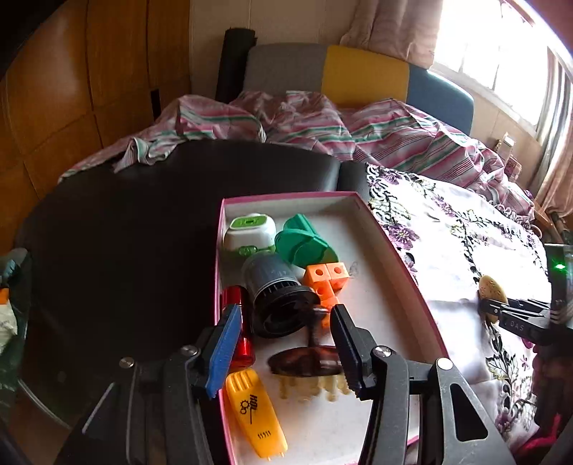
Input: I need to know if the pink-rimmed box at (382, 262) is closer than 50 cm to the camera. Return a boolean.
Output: true
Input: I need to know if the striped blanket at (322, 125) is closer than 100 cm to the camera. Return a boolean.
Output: true
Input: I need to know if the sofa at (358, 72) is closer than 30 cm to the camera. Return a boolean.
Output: false
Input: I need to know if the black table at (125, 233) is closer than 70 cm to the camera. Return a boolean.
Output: true
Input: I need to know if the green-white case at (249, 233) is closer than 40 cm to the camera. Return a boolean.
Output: true
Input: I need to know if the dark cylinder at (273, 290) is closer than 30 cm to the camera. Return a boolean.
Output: true
